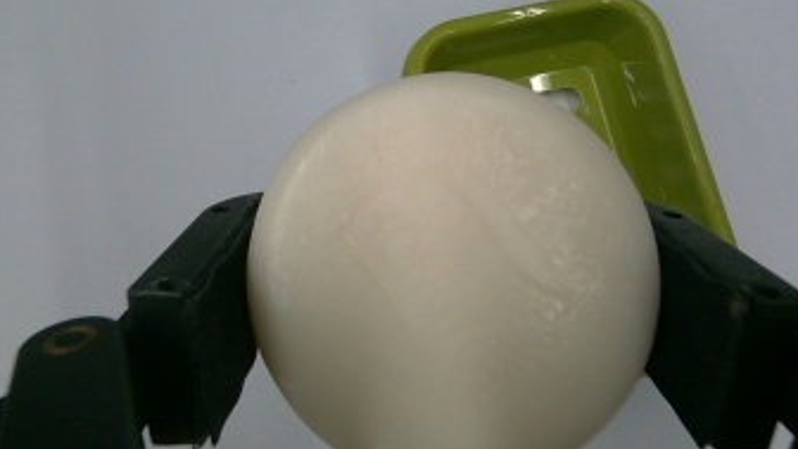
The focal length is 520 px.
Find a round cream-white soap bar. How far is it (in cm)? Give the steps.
Position in the image: (454, 272)
Opposite edges: (250, 273), (656, 273)
Size in the image = 656 − 250 = 406 px
Physical size ≈ 6.1 cm
Depth = focal length × physical size ÷ size in the image = 520 × 6.1 ÷ 406 = 7.8 cm
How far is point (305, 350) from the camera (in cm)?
7.4
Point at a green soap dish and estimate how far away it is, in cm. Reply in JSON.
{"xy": [578, 46], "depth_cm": 19.3}
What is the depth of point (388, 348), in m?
0.072
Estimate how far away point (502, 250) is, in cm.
7.2
